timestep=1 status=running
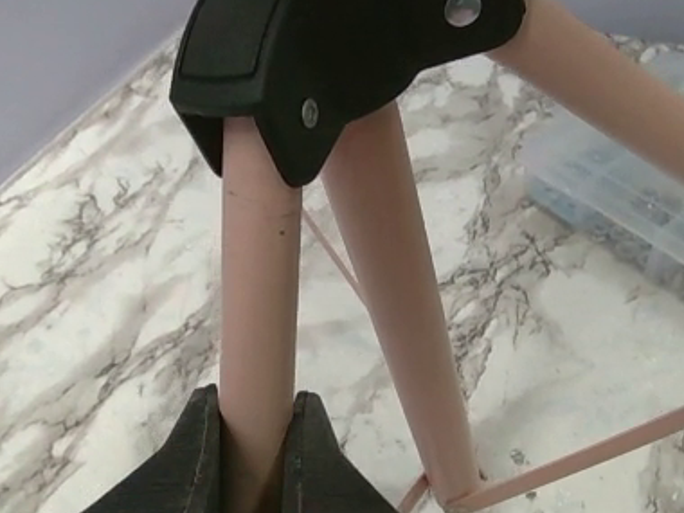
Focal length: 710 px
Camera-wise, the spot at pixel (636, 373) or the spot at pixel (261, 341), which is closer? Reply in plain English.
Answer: Should be the spot at pixel (261, 341).
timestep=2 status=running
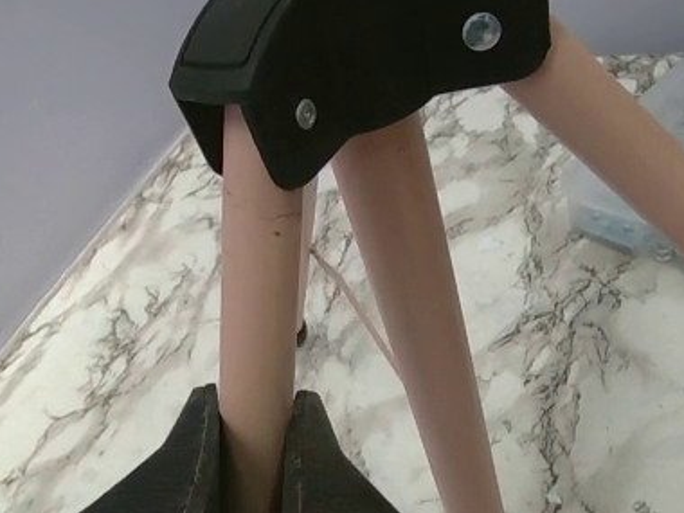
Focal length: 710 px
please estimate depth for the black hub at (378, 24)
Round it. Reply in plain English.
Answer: Somewhere near 11 cm.
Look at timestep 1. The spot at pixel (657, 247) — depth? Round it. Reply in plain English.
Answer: Around 38 cm.
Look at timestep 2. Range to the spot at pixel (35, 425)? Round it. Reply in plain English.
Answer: The spot at pixel (35, 425) sits about 44 cm away.
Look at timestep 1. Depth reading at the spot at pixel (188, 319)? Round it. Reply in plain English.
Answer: Maybe 43 cm.
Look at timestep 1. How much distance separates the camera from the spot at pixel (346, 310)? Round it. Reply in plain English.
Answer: Around 42 cm.
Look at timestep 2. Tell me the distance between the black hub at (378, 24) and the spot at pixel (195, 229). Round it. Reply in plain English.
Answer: Roughly 45 cm.
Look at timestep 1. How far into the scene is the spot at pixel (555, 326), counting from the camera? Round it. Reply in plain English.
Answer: I'd say 39 cm.
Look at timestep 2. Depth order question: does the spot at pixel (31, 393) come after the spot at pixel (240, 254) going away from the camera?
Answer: Yes
